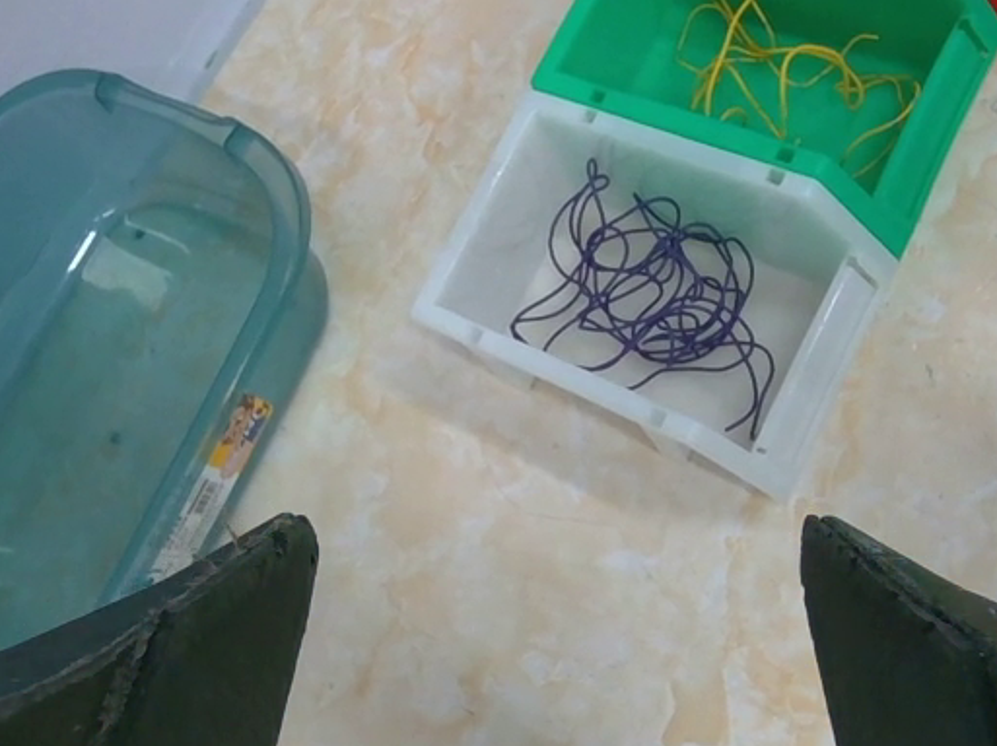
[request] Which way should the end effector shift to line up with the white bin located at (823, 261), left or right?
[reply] right
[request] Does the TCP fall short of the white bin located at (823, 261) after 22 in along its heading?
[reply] no
